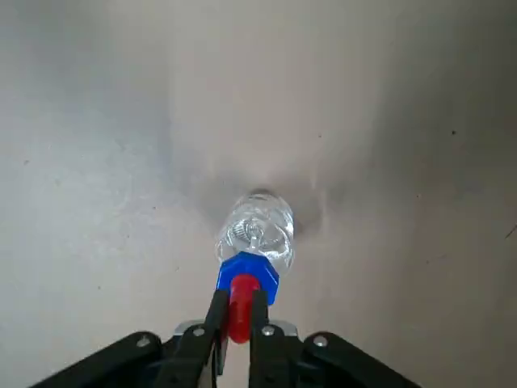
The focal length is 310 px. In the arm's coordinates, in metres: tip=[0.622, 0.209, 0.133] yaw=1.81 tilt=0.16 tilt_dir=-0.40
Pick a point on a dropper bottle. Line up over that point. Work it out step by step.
Dropper bottle: at (254, 235)
Spot straight below the gripper: (242, 305)
Error right in the image ≈ -0.001 m
Error up in the image ≈ 0.014 m
Image right, in the arm's axes = (cos(yaw), sin(yaw)) = (cos(1.81), sin(1.81)) = (-0.237, 0.972)
Image up, in the arm's axes = (-sin(yaw), cos(yaw)) = (-0.972, -0.237)
Move = error right × image right + error up × image up = -0.001 × (-0.237, 0.972) + 0.014 × (-0.972, -0.237) = (-0.013, -0.004) m
Target = tip + move = (0.622, 0.209) + (-0.013, -0.004) = (0.609, 0.205) m
Distance to move = √((-0.013)² + (-0.004)²) = 0.014 m
Lined up before moving (within 0.02 m)? 0.014 < 0.02, so yes
